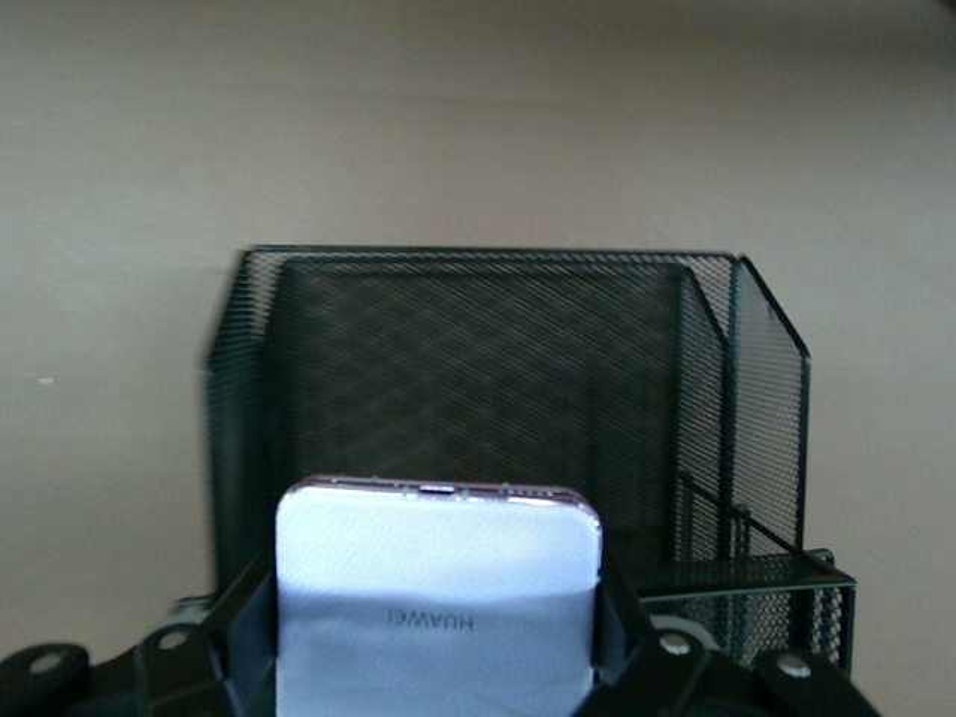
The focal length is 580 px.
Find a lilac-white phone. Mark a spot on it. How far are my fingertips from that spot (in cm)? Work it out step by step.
Where the fingertips would meet: pixel (443, 571), depth ≈ 16.4 cm
Lilac-white phone: pixel (436, 596), depth ≈ 12.9 cm
Ahead = object depth − fingertip depth = 12.9 − 16.4 = -3.5 cm
Right of the fingertips ≈ 0.1 cm
Down from the fingertips ≈ -0.7 cm
Total distance = √(ahead² + right² + down²) = √((-3.5)² + 0.1² + (-0.7)²) = 3.6 cm
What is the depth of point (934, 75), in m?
0.375
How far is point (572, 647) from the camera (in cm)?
12.8
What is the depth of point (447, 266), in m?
0.341
